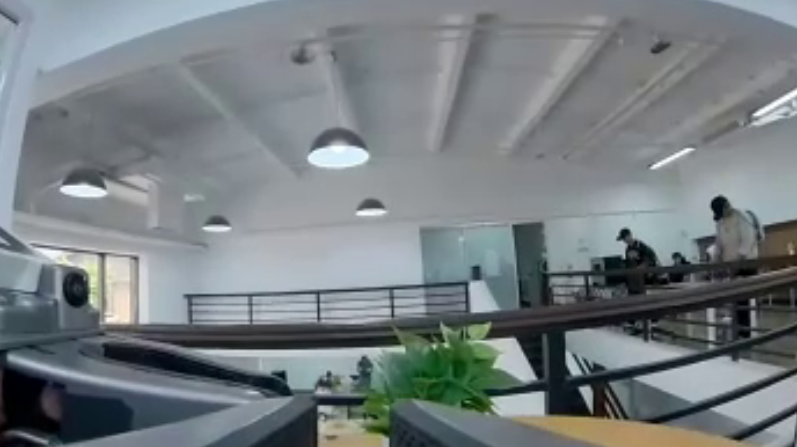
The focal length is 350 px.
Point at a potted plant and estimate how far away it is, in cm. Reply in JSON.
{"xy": [452, 371], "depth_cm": 51.0}
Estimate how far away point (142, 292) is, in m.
6.032
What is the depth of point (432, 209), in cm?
592.7
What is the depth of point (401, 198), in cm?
602.3
